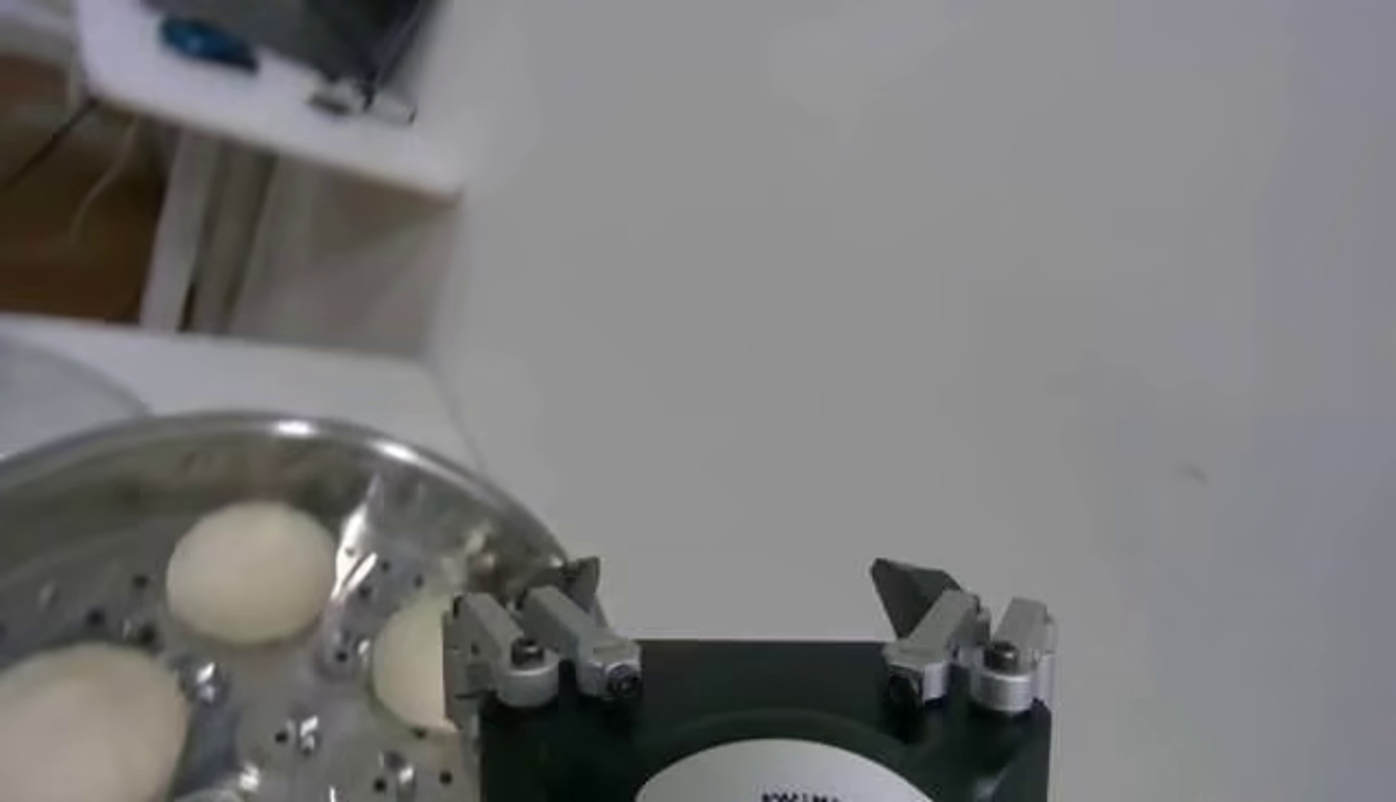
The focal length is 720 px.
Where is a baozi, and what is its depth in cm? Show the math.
Pixel: (249, 572)
Endpoints: (250, 502), (250, 646)
Span in the image = 646 - 502 = 144 px
Actual span: about 7.5 cm
Distance = focal length * actual span / span in the image = 720 * 7.5 / 144 = 37.5 cm
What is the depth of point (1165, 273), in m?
0.350
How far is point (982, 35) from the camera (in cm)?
41.8
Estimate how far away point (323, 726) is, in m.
0.354
